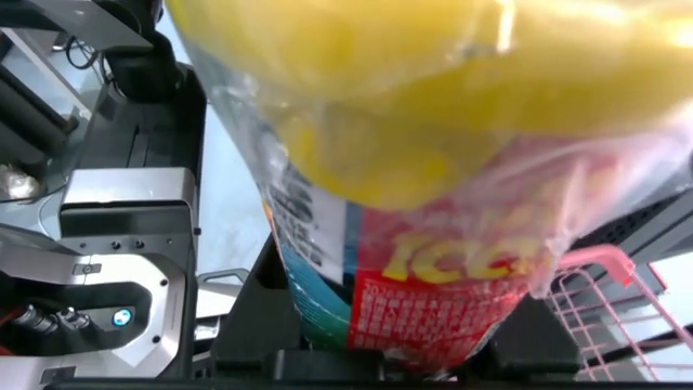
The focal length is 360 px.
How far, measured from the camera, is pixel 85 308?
0.349 meters

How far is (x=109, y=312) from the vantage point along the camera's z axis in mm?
353

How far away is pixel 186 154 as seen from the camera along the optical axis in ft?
1.508

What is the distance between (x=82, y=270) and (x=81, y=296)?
2.5 cm

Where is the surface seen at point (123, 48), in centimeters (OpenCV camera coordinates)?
(-25.0, -16.9, 40.8)

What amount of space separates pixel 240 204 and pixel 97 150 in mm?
930

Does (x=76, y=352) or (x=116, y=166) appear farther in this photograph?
(x=116, y=166)

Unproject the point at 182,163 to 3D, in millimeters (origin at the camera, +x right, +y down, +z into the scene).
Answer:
(-203, -41, 452)

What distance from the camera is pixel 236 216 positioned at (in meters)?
1.343

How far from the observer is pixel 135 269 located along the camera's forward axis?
0.367 m

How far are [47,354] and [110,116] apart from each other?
11.46 inches

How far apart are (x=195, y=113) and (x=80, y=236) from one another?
205mm

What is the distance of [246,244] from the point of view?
128.2cm

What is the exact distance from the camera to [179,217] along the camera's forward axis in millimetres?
413

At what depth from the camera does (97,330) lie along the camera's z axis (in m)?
0.343

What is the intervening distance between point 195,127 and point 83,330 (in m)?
0.268

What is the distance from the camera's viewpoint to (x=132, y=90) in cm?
46.2

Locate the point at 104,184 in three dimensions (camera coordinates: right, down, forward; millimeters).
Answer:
(-280, -13, 419)

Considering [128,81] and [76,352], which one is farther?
[128,81]

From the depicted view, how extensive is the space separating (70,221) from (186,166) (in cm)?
13.6
